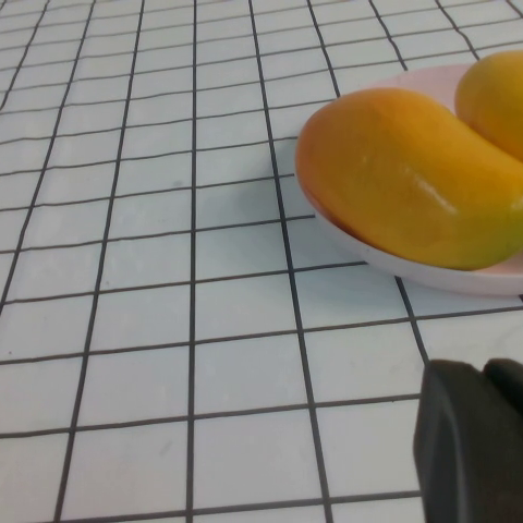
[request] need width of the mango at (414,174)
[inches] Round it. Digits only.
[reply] 3
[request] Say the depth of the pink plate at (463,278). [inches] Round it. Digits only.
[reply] 11
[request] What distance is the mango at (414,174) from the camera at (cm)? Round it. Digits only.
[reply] 28
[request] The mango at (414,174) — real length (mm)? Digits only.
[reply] 117
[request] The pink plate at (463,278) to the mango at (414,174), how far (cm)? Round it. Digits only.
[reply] 5
